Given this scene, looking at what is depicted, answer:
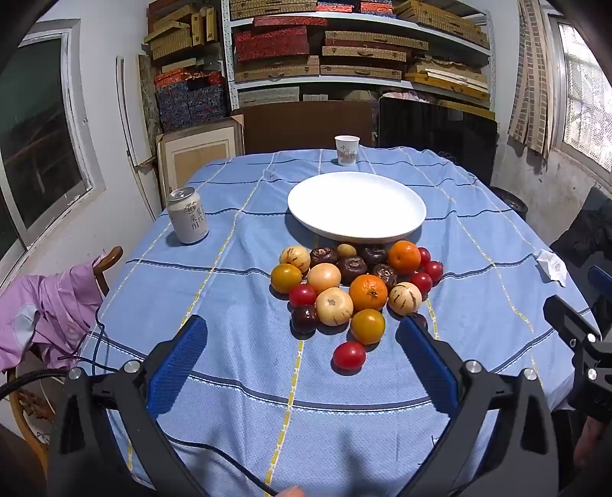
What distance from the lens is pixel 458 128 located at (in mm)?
1184

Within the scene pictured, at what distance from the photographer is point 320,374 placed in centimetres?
21.1

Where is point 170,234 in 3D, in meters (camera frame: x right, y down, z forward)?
(-0.266, -0.035, 0.419)

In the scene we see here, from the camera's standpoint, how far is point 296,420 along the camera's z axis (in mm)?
172

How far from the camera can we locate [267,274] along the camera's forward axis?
323 millimetres

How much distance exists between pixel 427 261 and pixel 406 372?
0.17 meters

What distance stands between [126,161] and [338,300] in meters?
1.58

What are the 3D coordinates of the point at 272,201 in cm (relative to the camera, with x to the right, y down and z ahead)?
(-6.5, -10.9, 49.6)

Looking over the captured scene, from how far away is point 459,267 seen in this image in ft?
1.02

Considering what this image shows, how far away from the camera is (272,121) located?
1.33 m

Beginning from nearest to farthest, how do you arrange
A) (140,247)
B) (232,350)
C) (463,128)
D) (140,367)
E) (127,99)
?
(140,367) → (232,350) → (140,247) → (127,99) → (463,128)

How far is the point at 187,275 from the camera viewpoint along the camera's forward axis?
0.33m

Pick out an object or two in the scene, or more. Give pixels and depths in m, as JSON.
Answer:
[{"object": "bench", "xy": [237, 382], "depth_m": 0.202}, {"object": "red tomato", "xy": [349, 355], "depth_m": 0.204}, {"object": "can", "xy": [187, 215], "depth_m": 0.363}, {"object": "paper cup", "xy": [347, 149], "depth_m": 0.620}]

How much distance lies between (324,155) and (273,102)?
897 millimetres

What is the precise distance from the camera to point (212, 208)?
48.8 cm

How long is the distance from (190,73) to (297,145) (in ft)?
3.47

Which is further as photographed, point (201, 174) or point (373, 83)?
point (373, 83)

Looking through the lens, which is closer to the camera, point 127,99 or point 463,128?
point 127,99
